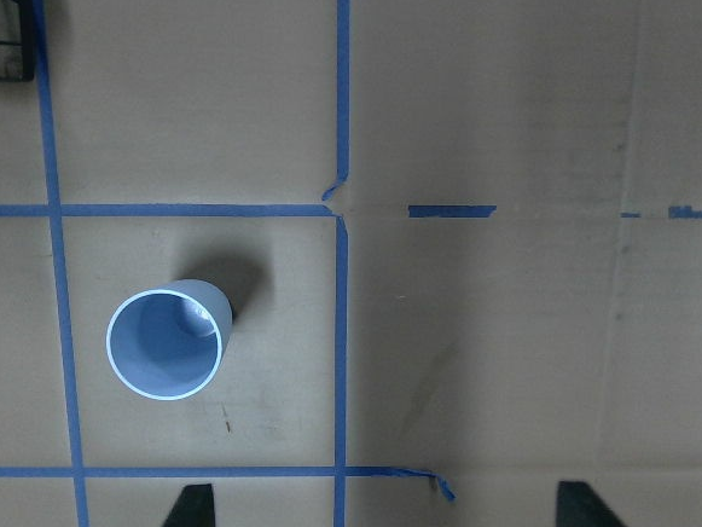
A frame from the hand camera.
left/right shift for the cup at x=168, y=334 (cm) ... left 15.9
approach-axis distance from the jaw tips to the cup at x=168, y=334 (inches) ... 12.0
